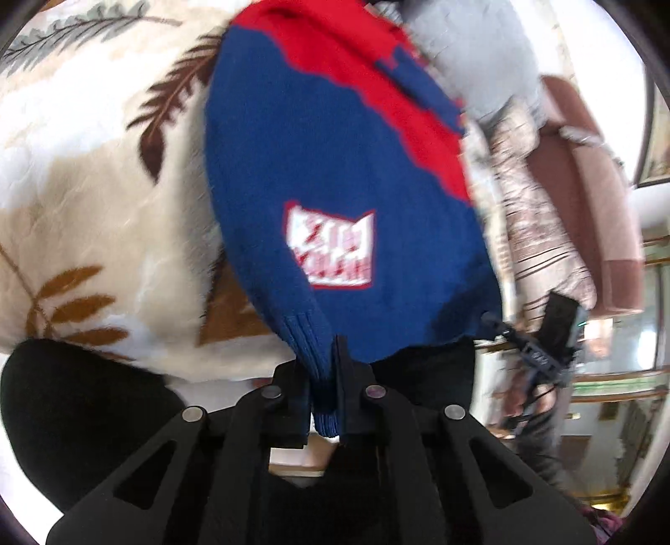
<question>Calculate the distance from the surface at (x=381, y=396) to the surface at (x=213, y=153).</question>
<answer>Approx. 131 mm</answer>
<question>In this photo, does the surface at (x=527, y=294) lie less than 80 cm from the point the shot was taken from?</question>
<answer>Yes</answer>
